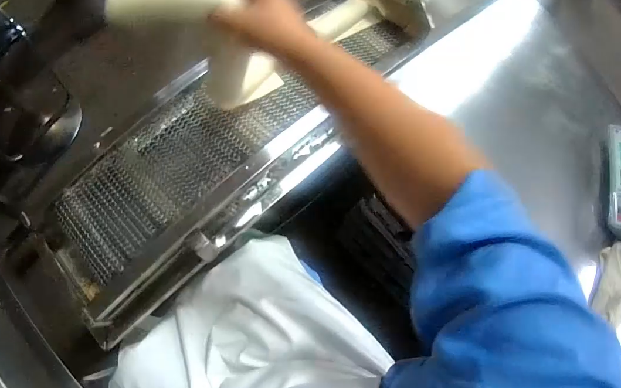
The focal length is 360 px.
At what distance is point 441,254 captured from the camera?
9.40 inches

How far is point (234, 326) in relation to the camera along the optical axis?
1.773ft

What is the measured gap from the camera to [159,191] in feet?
1.574

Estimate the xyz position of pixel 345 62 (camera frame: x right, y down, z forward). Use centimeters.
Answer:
(3.2, -11.4, 29.6)

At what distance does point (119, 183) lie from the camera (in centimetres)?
47.3

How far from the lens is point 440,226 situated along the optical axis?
0.802ft

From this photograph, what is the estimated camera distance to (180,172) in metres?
0.492

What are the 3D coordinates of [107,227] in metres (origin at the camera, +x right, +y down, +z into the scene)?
(-0.285, 0.039, 0.449)

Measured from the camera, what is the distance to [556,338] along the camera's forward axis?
0.505 feet

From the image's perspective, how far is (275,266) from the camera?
57.9 cm

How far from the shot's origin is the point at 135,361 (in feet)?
1.695

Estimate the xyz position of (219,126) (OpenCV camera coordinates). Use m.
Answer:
(-0.133, -0.104, 0.523)
